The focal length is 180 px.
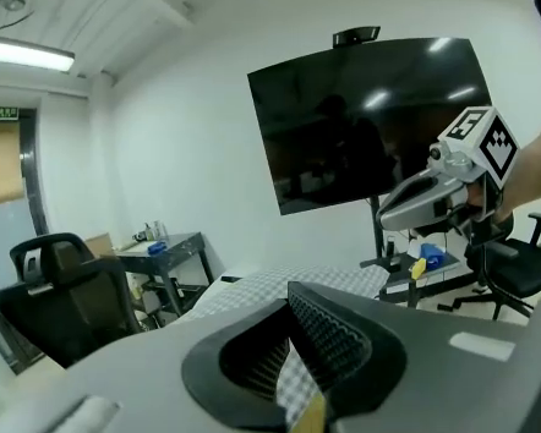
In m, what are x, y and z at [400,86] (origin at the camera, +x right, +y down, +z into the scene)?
(0.568, -0.564, 0.577)

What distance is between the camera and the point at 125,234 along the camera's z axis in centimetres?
185.2

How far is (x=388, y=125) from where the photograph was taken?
0.641 metres

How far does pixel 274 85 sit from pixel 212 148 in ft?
2.675

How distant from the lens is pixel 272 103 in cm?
74.0

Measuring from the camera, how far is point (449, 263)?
64.7 cm

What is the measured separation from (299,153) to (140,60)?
2.185 meters

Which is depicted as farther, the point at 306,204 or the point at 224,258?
the point at 224,258

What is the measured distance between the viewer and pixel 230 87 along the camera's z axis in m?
1.208

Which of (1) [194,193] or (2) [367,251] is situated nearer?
(2) [367,251]

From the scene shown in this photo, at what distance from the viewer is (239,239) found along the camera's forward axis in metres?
1.494

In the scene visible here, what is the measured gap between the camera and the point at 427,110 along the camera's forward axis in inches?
22.41

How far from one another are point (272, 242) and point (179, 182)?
96.8cm

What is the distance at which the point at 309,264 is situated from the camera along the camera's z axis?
4.520 feet

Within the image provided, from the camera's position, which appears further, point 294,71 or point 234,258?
point 234,258

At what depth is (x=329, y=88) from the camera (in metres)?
0.660

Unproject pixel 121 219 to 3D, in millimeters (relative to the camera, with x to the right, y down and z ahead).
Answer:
(-1688, 69, 1820)

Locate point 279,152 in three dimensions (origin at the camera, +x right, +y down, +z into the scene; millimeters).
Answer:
(39, -288, 793)

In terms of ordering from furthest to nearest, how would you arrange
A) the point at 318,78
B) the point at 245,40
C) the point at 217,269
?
the point at 217,269, the point at 245,40, the point at 318,78

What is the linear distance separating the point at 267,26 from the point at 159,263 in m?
1.922

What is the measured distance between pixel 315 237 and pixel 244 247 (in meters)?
0.576

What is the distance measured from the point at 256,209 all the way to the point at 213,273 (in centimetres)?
77.6

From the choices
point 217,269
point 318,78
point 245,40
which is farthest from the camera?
point 217,269
